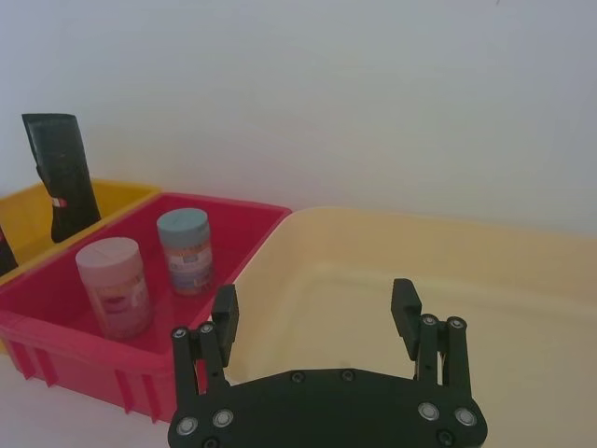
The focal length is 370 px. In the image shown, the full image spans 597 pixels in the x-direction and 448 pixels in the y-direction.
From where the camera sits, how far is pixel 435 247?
377 millimetres

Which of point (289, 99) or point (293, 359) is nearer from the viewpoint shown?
point (293, 359)

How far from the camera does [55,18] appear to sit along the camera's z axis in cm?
43.9

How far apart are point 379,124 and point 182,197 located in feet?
0.78

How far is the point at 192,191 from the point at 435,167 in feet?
1.00

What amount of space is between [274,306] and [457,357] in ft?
0.72

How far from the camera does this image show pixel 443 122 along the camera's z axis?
1.192 ft

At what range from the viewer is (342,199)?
432 mm

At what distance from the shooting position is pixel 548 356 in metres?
0.30

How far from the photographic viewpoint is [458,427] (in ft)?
0.32

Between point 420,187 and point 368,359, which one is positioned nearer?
point 368,359

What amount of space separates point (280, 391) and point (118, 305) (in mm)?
229

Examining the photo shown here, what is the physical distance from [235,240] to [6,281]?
8.56 inches

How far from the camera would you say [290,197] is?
452mm

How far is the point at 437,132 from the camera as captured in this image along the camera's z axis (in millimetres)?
369

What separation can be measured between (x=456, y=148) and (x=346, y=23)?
0.538ft

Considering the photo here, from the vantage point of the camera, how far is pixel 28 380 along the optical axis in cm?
28.2

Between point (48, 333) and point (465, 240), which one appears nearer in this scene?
point (48, 333)

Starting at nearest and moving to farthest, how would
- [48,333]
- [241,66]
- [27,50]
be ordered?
[48,333] < [241,66] < [27,50]

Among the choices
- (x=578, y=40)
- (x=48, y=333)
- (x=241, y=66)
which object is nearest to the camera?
(x=48, y=333)

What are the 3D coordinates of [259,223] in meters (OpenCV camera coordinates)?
(-0.046, -0.001, 0.414)

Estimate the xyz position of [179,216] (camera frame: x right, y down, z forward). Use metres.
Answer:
(-0.115, -0.008, 0.349)

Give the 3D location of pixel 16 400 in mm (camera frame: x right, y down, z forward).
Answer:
(-211, 132, 271)
